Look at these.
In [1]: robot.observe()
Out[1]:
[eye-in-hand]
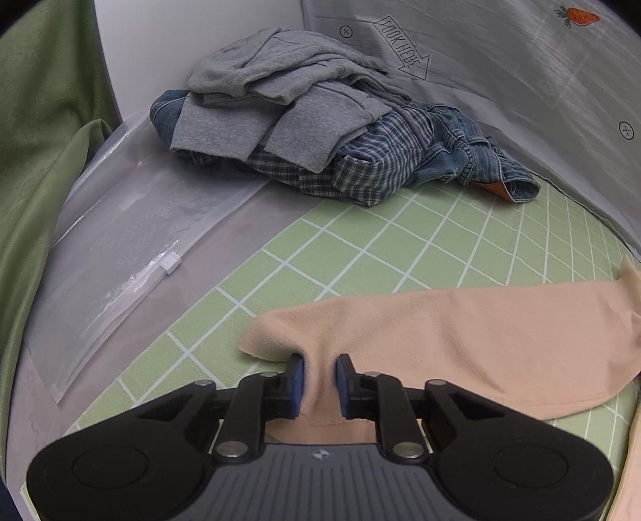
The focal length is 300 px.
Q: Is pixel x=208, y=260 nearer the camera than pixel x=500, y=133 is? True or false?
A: True
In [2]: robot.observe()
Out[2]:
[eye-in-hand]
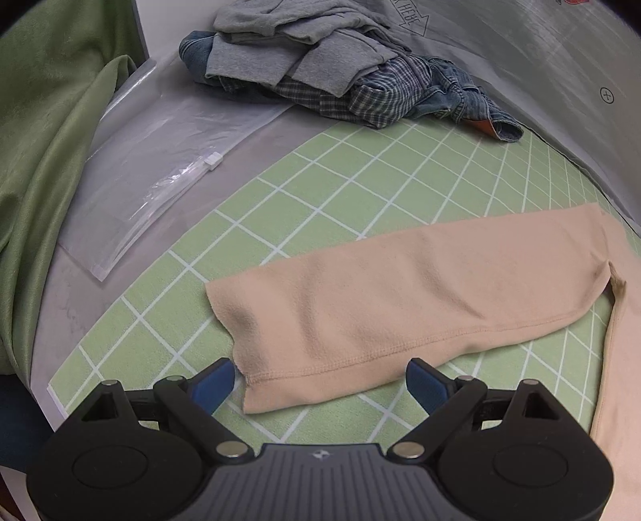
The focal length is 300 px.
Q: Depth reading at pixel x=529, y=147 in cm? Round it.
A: 34 cm
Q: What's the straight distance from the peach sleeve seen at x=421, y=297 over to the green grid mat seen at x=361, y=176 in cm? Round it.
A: 12 cm
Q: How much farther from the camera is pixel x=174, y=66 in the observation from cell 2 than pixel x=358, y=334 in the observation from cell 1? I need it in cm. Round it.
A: 10 cm
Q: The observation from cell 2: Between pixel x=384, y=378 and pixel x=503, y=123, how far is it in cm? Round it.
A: 41 cm
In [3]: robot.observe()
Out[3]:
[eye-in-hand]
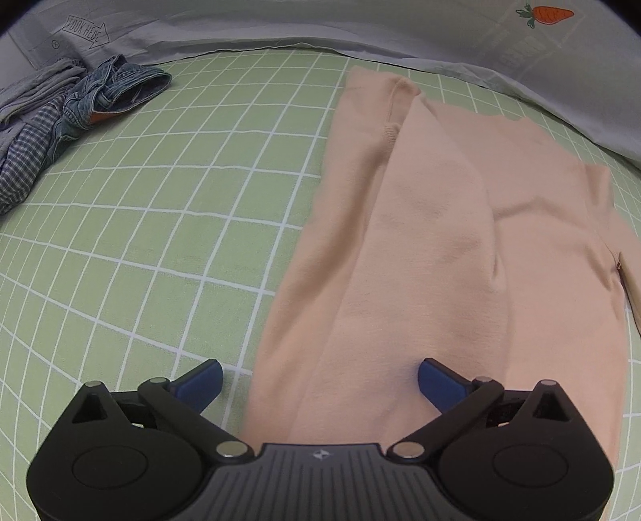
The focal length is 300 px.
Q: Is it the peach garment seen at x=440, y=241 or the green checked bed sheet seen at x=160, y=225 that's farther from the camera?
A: The green checked bed sheet
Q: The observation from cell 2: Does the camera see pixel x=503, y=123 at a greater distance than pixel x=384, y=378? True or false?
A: True
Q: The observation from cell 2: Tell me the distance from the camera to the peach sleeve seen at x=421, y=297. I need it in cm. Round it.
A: 19 cm
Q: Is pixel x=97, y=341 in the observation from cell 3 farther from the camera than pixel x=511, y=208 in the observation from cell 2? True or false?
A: False
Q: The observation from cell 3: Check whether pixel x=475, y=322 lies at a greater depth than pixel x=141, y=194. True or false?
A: False
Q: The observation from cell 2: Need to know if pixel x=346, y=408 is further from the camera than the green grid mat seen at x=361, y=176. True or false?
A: False
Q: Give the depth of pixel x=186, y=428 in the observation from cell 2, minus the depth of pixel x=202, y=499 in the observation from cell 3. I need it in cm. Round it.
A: 2 cm
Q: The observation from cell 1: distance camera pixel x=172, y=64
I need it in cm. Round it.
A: 28 cm
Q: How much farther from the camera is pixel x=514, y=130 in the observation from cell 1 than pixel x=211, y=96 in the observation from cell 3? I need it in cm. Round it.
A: 9 cm
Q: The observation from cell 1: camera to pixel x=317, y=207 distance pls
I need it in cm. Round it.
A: 26 cm
